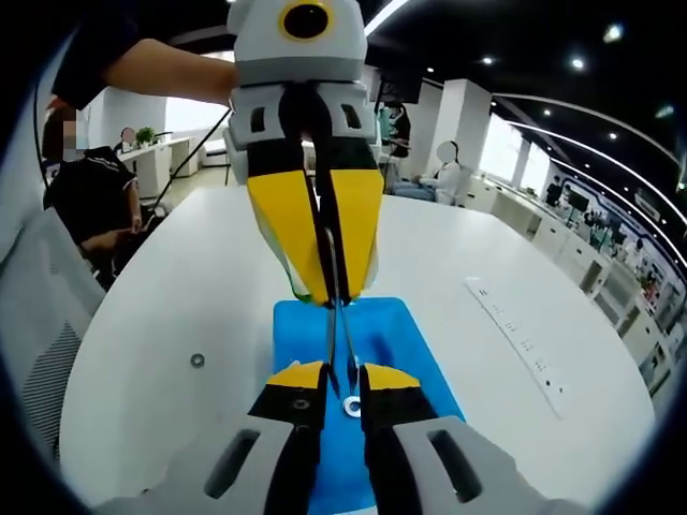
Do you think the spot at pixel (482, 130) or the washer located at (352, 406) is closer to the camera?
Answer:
The washer located at (352, 406)
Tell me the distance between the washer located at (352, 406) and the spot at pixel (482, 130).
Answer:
About 476.6cm
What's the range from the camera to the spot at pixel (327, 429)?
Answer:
About 14.4cm
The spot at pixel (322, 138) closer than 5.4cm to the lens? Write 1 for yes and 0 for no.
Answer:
0
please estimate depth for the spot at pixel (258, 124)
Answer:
About 8.5cm
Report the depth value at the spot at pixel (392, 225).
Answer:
About 50.5cm
